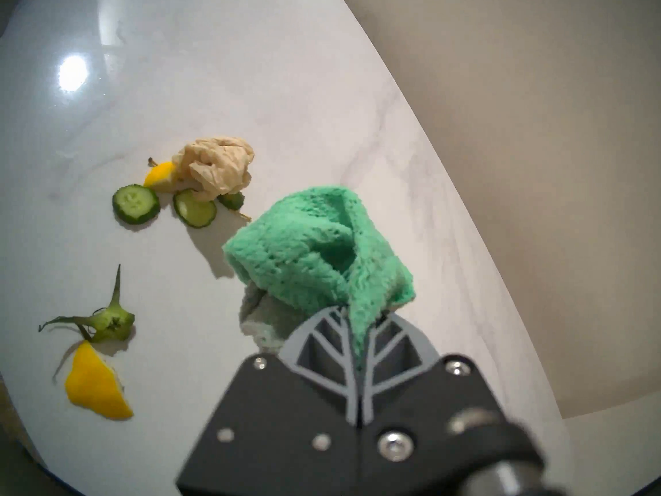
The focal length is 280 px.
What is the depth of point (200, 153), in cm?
17.3
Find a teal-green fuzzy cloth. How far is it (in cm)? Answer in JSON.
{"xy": [310, 251], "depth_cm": 10.3}
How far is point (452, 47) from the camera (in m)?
0.807
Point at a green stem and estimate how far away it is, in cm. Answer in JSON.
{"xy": [107, 322], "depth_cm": 11.6}
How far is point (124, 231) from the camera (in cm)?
14.9
